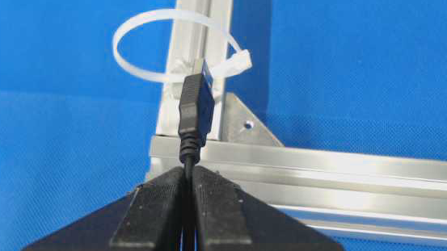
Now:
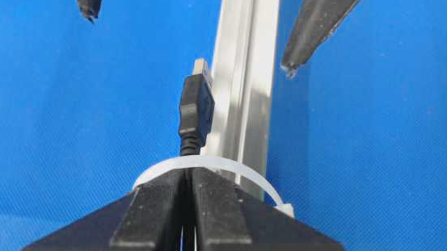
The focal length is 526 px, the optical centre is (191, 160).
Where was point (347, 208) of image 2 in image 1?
[305, 74]
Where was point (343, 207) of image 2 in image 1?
[302, 74]
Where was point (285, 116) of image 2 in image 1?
[252, 7]
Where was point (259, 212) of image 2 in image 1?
on the gripper
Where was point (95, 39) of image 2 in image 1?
out of view
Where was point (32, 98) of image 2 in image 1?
[35, 3]
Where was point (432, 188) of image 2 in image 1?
[378, 56]
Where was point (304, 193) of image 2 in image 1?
[268, 64]
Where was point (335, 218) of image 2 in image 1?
[295, 82]
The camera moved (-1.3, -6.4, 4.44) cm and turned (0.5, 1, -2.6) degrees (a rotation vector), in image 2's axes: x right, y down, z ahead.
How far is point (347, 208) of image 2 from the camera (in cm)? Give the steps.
Match in image 1: (305, 74)
Lens distortion: small
Corrected for the turn = (305, 74) rotated by (-0.5, -1, 2.6) degrees = (299, 84)
Disparity in y = 84 - 208 = -124 px
Pixels from centre = 84 - 160 = -76 px
Depth = (focal length * move down - pixels from centre * move ahead) / disparity = (526 * (-6.4) - (-76) * 4.44) / (-124) = (-3366.4 - (-337.44)) / (-124) = -3028.96 / (-124) = 24.4 cm
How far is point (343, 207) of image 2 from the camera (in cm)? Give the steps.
Match in image 1: (302, 74)
Lens distortion: small
Corrected for the turn = (302, 74) rotated by (-0.5, -1, 2.6) degrees = (296, 84)
Disparity in y = 84 - 207 = -123 px
Pixels from centre = 84 - 160 = -76 px
Depth = (focal length * move down - pixels from centre * move ahead) / disparity = (526 * (-6.4) - (-76) * 4.44) / (-123) = (-3366.4 - (-337.44)) / (-123) = -3028.96 / (-123) = 24.6 cm
